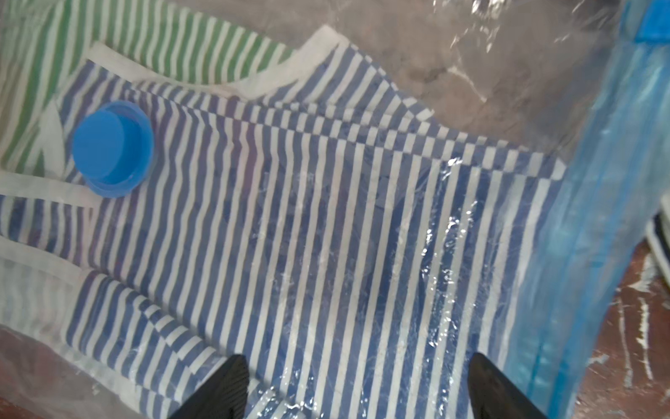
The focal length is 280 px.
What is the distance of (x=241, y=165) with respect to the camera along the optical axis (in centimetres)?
17.0

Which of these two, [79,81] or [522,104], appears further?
[79,81]

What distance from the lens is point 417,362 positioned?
0.14 m

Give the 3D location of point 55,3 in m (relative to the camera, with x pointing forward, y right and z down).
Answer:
(0.214, -0.197, -0.137)

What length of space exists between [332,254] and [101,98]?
18.3cm

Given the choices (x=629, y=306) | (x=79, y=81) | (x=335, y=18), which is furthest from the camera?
(x=79, y=81)

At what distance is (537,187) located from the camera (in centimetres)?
12.7

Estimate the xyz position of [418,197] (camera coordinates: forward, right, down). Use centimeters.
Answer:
(14.5, 4.4, -0.6)

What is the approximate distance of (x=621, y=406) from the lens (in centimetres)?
12.5

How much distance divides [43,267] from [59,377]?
0.07 meters

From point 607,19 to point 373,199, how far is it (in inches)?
5.72

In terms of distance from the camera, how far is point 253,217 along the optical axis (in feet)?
0.55

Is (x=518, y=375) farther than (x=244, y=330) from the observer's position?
No

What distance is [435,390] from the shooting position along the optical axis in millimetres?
142

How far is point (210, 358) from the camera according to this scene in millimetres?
161

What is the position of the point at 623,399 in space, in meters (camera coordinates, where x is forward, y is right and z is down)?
(0.125, 0.138, 0.085)

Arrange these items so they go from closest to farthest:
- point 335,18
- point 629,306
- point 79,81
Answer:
1. point 629,306
2. point 335,18
3. point 79,81

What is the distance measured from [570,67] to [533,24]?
29 mm

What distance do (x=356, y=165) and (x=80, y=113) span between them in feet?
0.63

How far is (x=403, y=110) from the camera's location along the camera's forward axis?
15.0 centimetres

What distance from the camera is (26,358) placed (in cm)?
20.8

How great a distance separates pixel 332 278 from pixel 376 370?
51mm
